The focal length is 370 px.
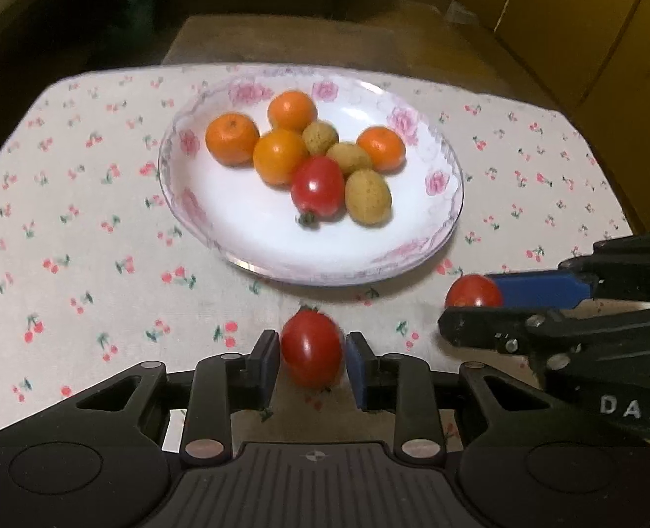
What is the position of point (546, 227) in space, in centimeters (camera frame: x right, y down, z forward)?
(17.9, -2.9, 25.8)

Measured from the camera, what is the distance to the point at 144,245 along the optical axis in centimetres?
19.7

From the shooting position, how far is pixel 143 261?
192 mm

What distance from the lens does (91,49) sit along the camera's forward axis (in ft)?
1.52

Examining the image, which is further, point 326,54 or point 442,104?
point 326,54

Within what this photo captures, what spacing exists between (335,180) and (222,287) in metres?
0.09

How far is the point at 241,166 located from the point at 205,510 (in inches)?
8.46

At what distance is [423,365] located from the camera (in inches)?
4.02

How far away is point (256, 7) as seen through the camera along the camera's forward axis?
0.81 meters

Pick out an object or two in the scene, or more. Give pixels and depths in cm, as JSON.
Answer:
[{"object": "green stalk", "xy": [308, 219], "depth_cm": 20.6}, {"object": "small glossy red cherry tomato", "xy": [311, 353], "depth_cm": 14.8}]

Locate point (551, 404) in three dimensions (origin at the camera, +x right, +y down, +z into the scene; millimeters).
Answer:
(52, 32, 68)

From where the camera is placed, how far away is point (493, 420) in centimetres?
6.7

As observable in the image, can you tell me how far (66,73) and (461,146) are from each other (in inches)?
21.17

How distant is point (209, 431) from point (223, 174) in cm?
18.4

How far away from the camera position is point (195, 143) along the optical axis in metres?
0.22

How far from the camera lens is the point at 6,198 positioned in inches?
7.51

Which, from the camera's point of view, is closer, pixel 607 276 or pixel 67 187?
pixel 607 276

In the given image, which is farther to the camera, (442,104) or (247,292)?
(442,104)
